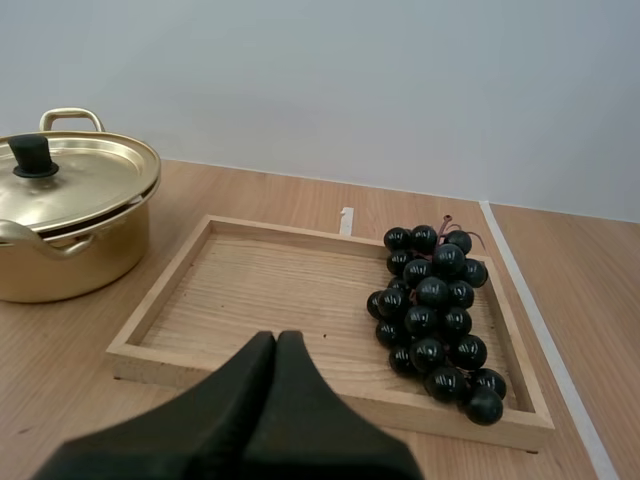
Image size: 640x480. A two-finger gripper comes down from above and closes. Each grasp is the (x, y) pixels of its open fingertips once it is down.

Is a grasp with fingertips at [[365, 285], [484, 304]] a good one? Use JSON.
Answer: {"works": true}

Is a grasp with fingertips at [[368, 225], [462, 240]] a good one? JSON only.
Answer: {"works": false, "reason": "off_balance"}

